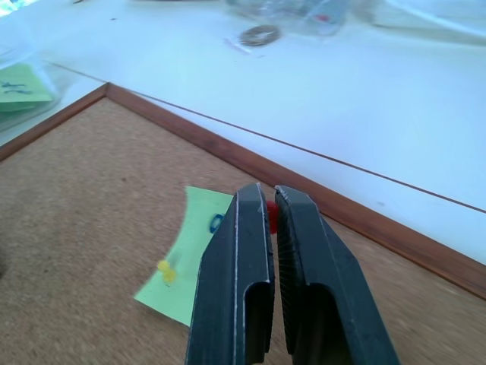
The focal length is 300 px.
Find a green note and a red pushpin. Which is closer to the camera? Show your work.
Green note: at (172, 299), depth ≈ 15.9 cm
Red pushpin: at (274, 207), depth ≈ 9.0 cm
Depths: 9.0 < 15.9
Closer: red pushpin
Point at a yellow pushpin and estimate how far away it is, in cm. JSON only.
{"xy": [169, 274], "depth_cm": 16.9}
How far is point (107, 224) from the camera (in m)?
0.201
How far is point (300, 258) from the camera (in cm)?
6.5
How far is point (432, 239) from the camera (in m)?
0.162
